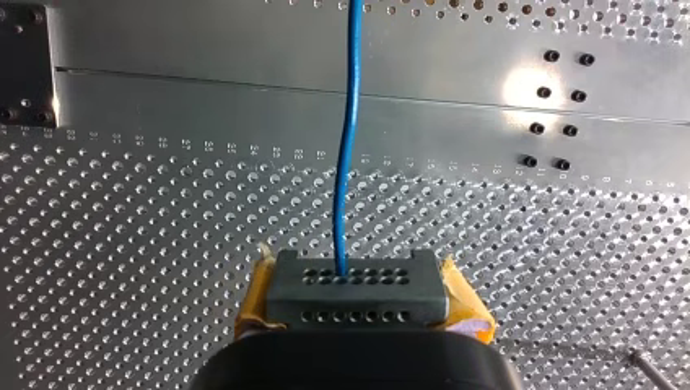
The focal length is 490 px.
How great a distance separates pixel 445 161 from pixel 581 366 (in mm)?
266

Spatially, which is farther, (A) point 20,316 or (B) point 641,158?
(A) point 20,316

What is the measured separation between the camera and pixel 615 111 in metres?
0.429

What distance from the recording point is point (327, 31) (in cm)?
40.7

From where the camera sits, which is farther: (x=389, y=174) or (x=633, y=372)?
(x=633, y=372)

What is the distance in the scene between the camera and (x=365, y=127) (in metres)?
0.431

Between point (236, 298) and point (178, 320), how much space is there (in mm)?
65

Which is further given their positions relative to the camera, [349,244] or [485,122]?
[349,244]

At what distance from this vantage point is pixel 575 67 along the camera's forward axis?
0.417 meters

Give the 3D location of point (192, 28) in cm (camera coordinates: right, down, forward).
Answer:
(-12.7, -14.9, 40.5)

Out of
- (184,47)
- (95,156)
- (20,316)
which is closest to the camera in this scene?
(184,47)

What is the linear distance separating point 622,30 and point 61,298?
0.565 m

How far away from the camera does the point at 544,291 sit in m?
0.483

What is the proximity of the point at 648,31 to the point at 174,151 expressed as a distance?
416 mm

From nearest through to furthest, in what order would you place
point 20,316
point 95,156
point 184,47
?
1. point 184,47
2. point 95,156
3. point 20,316

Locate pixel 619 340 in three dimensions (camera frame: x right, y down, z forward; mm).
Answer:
(276, 134, 500)

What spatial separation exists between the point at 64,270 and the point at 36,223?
0.051 metres

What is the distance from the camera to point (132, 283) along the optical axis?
0.475m

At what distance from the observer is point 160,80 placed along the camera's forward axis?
1.372 ft

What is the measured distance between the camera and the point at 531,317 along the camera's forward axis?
493 millimetres

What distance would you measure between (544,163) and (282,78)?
244 millimetres

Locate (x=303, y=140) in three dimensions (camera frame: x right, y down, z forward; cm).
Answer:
(-3.9, -6.1, 43.4)

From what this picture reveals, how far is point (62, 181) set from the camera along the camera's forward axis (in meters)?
0.444
